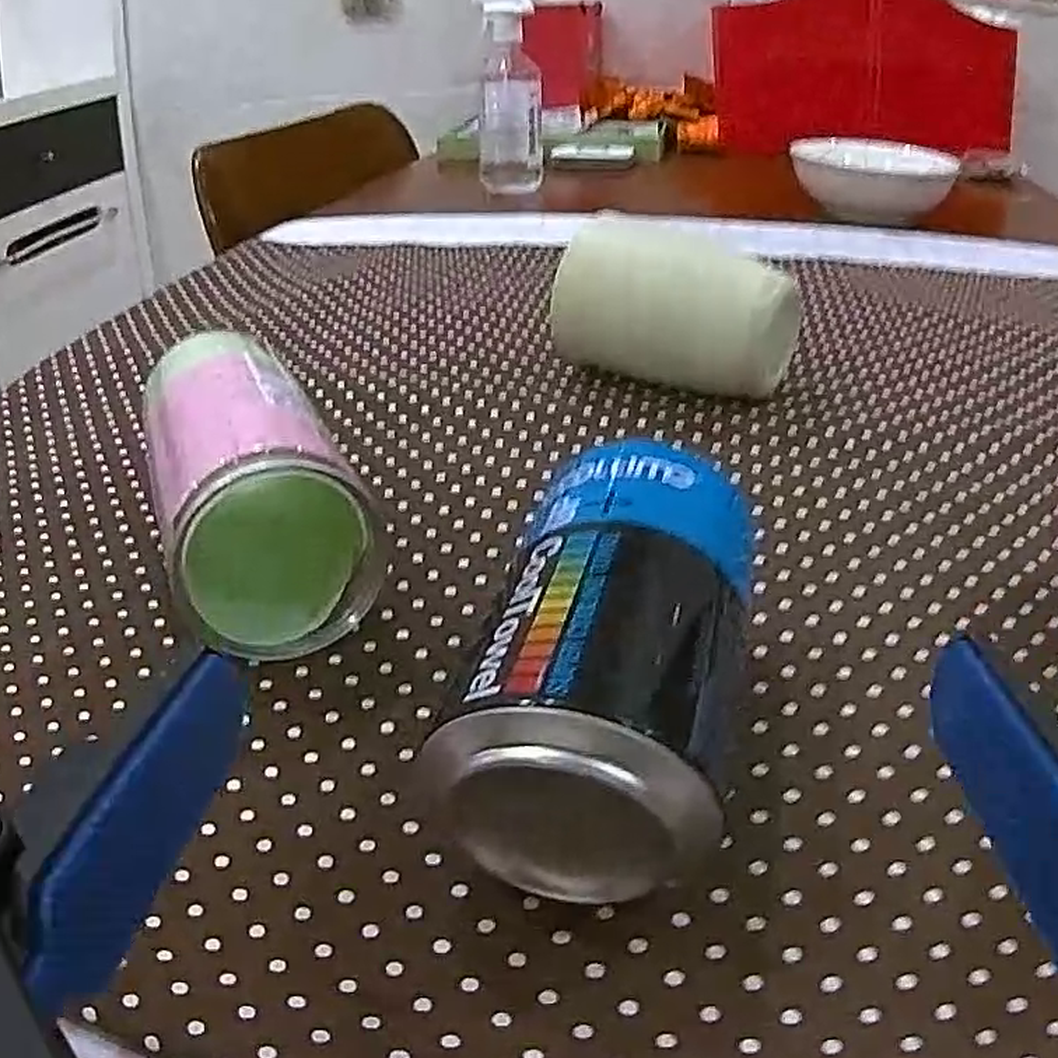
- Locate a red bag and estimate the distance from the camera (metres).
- <862, 52>, 1.004 m
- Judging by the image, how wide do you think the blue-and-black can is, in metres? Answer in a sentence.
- I'd estimate 0.054 m.
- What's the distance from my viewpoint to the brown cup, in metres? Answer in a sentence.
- No brown cup in view, so I can't say.
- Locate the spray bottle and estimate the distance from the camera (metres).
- <508, 94>, 0.838 m
